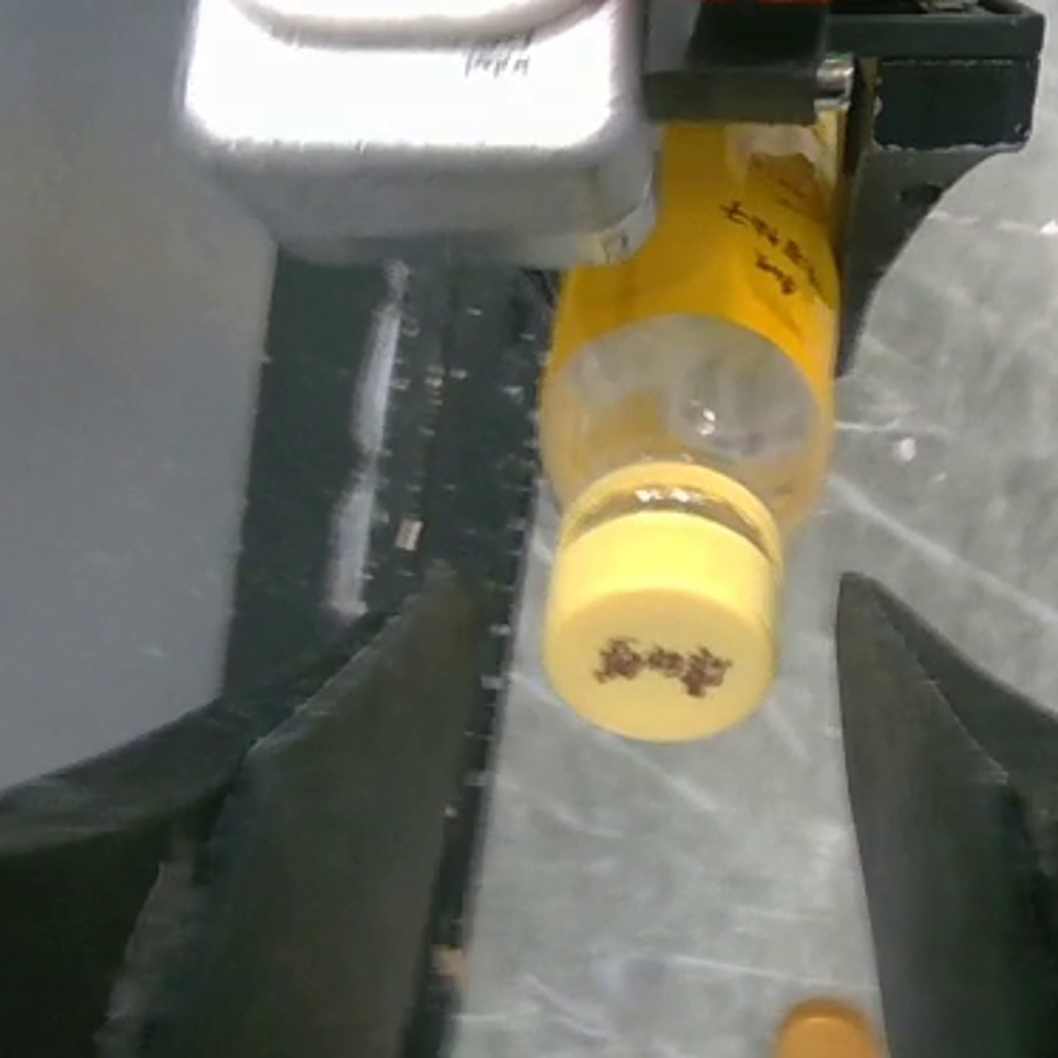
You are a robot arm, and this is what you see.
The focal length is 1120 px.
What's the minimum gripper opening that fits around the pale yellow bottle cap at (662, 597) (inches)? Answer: About 1.1 in across.
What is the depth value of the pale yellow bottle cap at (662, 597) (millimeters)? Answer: Close to 133 mm.
